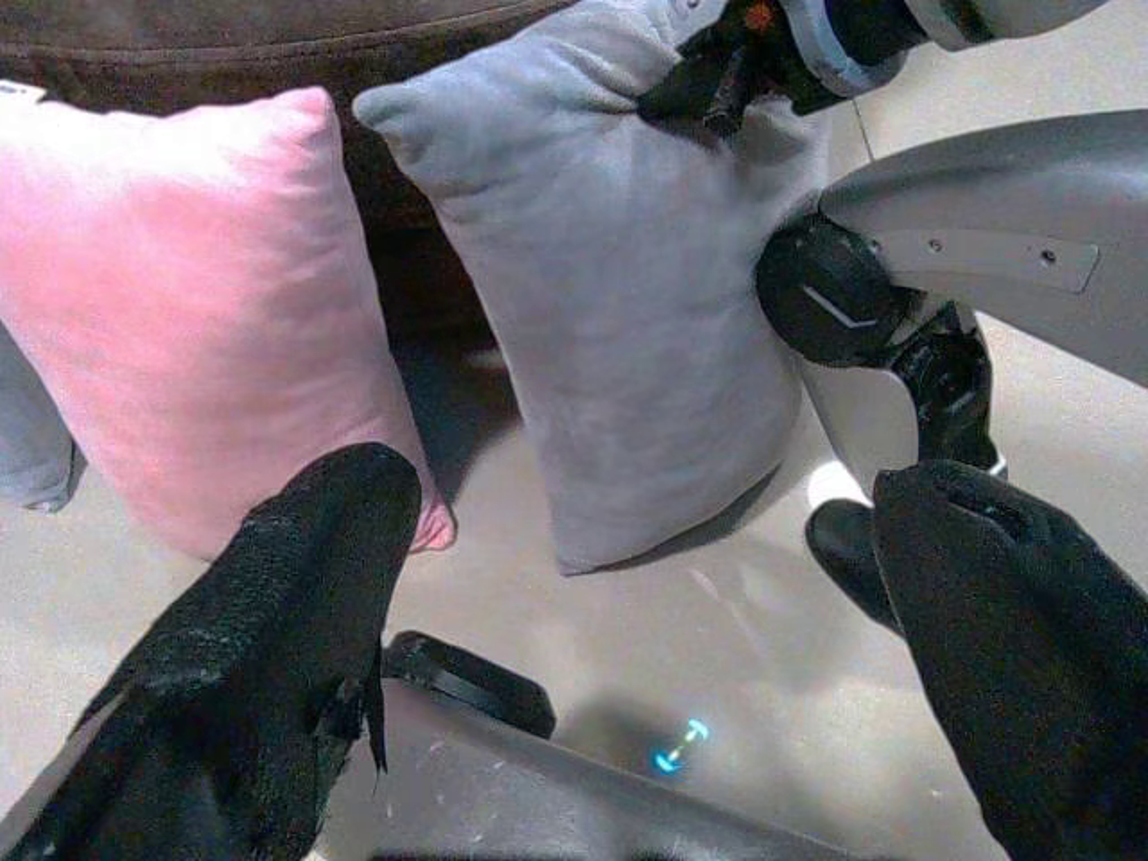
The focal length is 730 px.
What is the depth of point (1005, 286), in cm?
30.7
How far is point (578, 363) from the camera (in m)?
0.44
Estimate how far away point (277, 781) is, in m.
0.07
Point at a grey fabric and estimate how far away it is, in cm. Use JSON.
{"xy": [607, 234], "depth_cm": 37.9}
